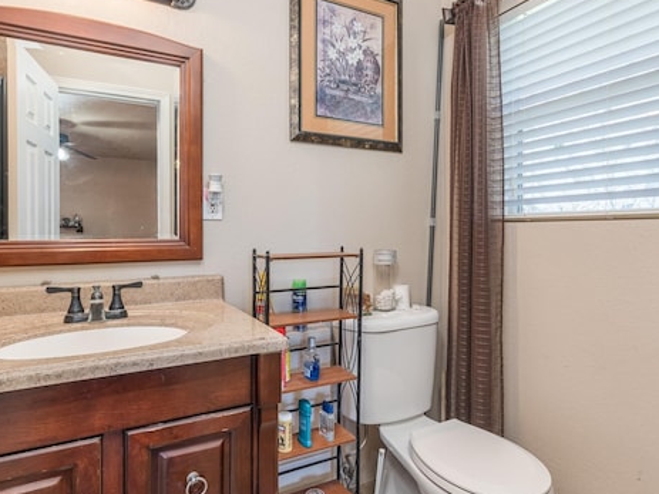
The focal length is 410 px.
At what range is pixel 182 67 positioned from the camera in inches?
51.7

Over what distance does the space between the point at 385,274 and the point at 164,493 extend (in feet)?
3.81

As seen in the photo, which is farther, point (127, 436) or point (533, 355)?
point (533, 355)

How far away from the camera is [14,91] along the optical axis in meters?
1.11

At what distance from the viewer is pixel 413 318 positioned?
157cm

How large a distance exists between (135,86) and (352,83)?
0.83 meters

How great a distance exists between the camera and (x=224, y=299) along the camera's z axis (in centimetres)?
140

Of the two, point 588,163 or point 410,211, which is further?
point 410,211

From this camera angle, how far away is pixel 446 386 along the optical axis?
1.80 meters

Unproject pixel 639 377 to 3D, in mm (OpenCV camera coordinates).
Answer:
(927, 391, 1281)

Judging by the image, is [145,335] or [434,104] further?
[434,104]

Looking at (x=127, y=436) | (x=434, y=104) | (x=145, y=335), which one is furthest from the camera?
(x=434, y=104)

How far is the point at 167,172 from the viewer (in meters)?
1.30

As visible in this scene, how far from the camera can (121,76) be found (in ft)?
4.07

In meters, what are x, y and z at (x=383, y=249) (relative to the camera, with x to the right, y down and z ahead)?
(0.23, 0.01, 1.75)

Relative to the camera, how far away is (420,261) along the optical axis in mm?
1880

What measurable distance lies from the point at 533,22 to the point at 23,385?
1884 millimetres

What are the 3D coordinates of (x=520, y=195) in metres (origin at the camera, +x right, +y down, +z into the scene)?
(0.73, -0.20, 1.61)

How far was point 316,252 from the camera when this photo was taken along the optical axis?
5.22 feet

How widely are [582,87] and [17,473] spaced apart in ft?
5.99

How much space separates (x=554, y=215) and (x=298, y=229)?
0.92m

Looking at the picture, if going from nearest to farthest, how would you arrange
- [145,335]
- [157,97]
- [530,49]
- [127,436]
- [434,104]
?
[127,436]
[145,335]
[157,97]
[530,49]
[434,104]

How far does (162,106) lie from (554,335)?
5.11 ft
